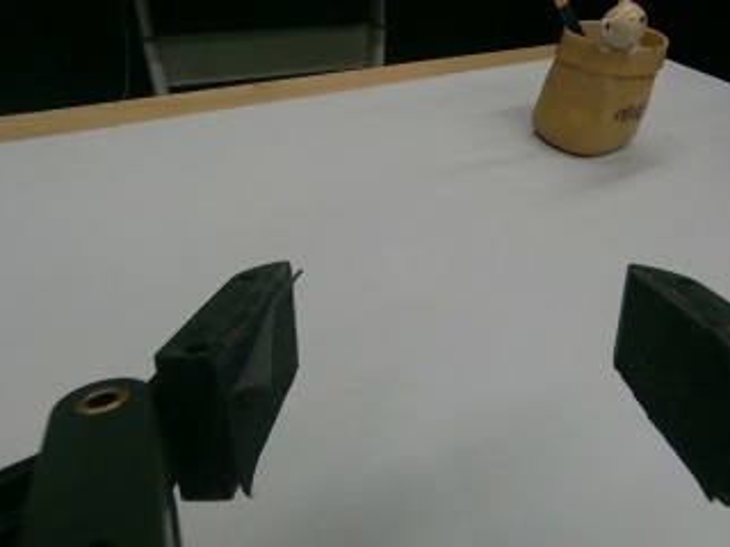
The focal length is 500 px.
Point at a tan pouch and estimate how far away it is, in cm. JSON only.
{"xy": [594, 96], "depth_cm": 34.4}
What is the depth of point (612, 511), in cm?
16.8
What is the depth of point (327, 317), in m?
0.227
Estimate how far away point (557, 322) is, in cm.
23.7
